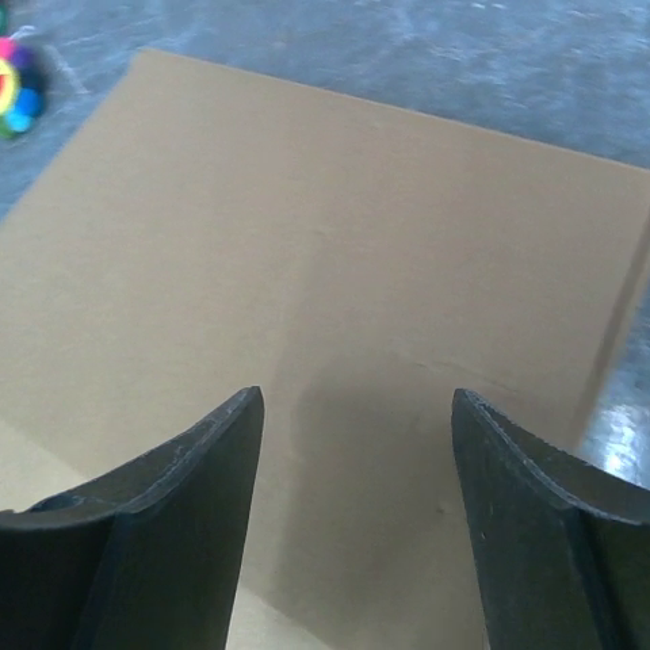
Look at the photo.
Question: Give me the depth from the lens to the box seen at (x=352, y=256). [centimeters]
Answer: 19.3

